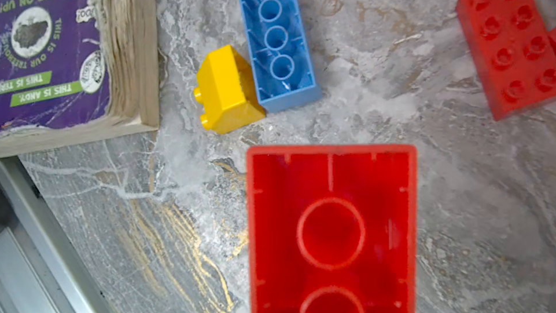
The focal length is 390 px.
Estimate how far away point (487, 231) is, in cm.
19.7
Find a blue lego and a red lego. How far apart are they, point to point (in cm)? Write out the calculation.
Blue lego: at (287, 88), depth ~ 21.1 cm
Red lego: at (330, 199), depth ~ 7.9 cm
Gap in the image plane ~ 4.7 cm
Depth gap = 21.1 - 7.9 = 13.2 cm
Straight-line distance = sqrt(gap in the image plane**2 + depth gap**2) = sqrt(4.7**2 + 13.2**2) = 14.0 cm
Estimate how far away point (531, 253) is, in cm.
19.2
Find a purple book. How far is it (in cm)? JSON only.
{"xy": [52, 37], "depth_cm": 22.8}
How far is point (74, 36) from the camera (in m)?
0.226
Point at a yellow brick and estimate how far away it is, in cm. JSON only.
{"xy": [226, 83], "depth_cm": 19.9}
